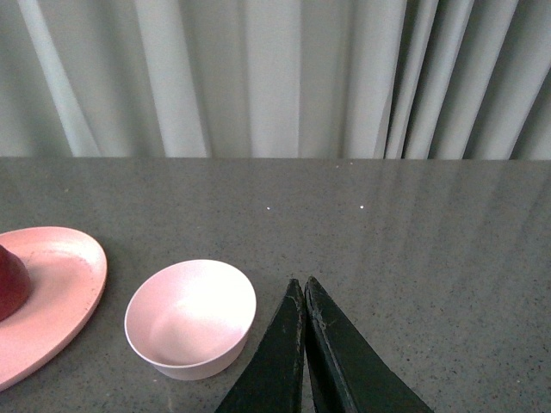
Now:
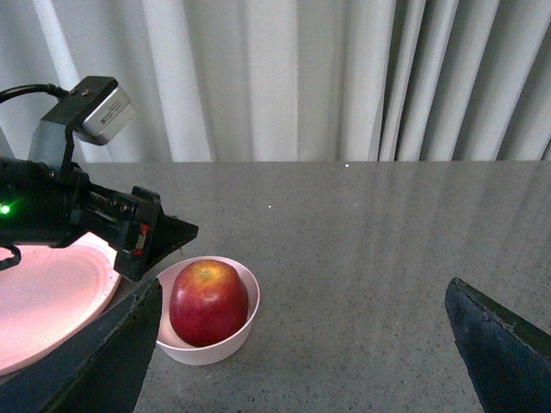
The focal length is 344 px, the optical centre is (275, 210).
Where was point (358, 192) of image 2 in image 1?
[363, 193]
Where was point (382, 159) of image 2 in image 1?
[389, 156]
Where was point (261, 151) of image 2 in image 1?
[260, 147]
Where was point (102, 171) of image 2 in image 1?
[89, 166]
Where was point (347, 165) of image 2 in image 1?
[351, 163]
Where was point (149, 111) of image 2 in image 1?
[140, 103]
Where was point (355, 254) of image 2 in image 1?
[361, 263]
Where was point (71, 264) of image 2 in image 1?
[51, 273]
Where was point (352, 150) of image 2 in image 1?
[357, 145]
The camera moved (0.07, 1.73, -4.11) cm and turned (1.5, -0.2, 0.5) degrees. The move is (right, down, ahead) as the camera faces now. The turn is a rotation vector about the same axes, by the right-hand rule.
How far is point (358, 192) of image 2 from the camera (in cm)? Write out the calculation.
Same point in image 1: (363, 193)
Lens distortion: small
With the camera's turn undone = (363, 193) rotated by (-1.5, 0.2, -0.5) degrees = (364, 201)
Disparity in y = 201 - 192 = 9 px, too small to triangulate
Depth by eye ≈ 62.0 cm
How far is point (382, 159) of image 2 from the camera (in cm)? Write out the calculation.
Same point in image 1: (389, 156)
Lens distortion: small
With the camera's turn undone = (389, 156) rotated by (-1.5, 0.2, -0.5) degrees = (389, 164)
Disparity in x = 389 - 382 = 7 px, too small to triangulate
Depth by eye ≈ 71.3 cm
